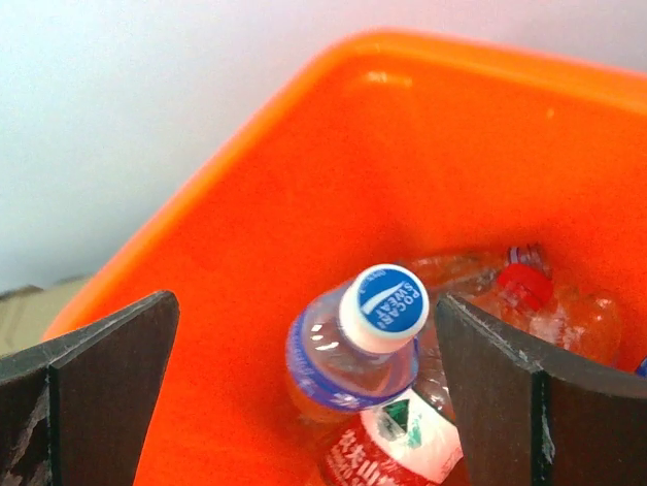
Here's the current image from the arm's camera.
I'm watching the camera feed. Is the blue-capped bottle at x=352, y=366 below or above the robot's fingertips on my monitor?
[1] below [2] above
1
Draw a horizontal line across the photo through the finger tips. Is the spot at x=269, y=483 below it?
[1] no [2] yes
2
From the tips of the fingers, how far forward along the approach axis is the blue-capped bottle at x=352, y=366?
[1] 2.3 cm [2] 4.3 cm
1
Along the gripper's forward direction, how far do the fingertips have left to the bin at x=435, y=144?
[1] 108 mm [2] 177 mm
2
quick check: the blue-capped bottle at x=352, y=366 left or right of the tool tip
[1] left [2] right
2
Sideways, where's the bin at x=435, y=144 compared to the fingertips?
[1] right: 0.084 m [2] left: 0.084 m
1
